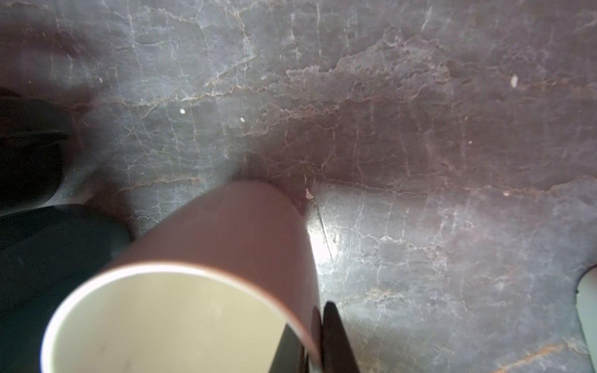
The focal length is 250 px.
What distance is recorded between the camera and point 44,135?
13.2cm

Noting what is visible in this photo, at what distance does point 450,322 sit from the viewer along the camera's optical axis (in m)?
0.183

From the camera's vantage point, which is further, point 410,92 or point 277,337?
point 410,92

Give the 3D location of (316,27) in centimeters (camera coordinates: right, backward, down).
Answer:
(1.1, -14.4, -8.8)

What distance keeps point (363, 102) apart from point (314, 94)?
30 millimetres

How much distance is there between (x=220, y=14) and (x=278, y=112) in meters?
0.063

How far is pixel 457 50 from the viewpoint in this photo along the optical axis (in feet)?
0.461

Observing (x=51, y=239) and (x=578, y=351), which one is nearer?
(x=51, y=239)

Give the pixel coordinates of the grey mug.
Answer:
(172, 325)

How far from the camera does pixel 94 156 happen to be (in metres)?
0.174

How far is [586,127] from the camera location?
0.144 metres

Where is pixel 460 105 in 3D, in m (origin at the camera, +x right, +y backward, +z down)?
(0.099, -0.148, -0.047)

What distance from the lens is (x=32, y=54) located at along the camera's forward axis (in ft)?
0.529

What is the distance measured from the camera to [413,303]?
0.182m

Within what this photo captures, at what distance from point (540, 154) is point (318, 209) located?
143 mm

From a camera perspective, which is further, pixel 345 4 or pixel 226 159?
pixel 226 159

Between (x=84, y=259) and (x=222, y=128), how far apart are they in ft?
0.328

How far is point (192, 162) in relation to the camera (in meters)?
0.170
